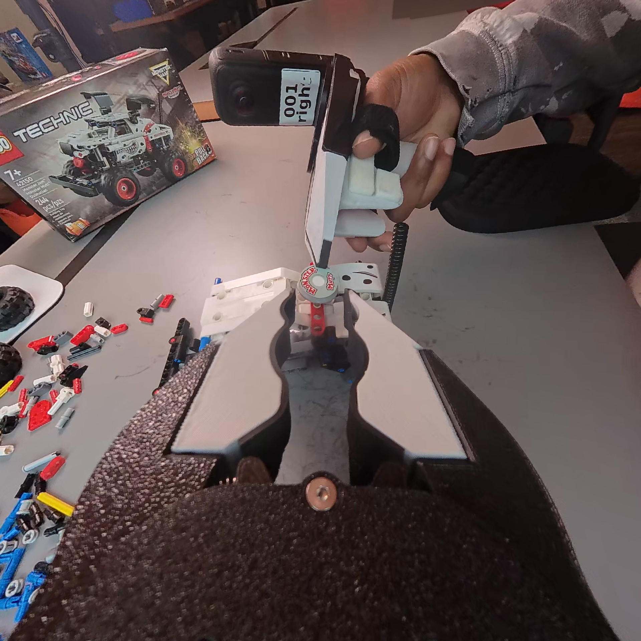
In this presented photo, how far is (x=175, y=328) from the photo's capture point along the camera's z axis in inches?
10.68

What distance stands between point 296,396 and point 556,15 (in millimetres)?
347

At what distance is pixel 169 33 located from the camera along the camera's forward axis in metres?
2.341

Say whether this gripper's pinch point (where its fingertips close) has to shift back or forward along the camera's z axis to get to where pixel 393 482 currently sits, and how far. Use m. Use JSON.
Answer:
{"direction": "back", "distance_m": 0.096}

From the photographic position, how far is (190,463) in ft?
0.199

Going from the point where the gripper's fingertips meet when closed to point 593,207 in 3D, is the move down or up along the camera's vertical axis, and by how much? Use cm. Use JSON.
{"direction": "up", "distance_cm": 9.4}

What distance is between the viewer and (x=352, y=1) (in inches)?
38.48

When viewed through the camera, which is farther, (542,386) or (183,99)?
(183,99)

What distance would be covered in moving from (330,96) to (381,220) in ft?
0.265

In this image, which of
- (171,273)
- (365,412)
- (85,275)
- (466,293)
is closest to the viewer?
(365,412)

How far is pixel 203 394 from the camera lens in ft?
0.252

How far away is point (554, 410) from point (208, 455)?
21.7 cm

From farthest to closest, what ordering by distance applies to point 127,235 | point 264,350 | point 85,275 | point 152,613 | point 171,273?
1. point 127,235
2. point 85,275
3. point 171,273
4. point 264,350
5. point 152,613

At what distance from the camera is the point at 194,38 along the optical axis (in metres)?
2.612

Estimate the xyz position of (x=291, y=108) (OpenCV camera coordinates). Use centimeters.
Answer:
(-2.4, -17.3, 21.9)

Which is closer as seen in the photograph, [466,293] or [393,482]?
[393,482]

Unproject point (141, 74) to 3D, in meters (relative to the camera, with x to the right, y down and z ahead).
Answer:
(-0.236, -0.325, 0.355)

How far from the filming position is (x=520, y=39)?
0.653ft

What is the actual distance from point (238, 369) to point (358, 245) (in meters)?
0.148

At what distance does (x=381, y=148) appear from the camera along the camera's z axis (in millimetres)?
164

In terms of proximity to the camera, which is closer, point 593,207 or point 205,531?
point 205,531

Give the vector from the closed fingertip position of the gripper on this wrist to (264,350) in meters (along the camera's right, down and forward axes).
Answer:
(-0.020, 0.025, -0.059)

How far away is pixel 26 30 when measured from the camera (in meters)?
2.964

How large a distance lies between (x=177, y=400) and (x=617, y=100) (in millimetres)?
1169

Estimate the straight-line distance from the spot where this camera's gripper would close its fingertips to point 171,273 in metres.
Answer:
0.246

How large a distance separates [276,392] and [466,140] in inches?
10.69

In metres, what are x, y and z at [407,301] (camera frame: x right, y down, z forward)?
(0.080, -0.017, 0.246)
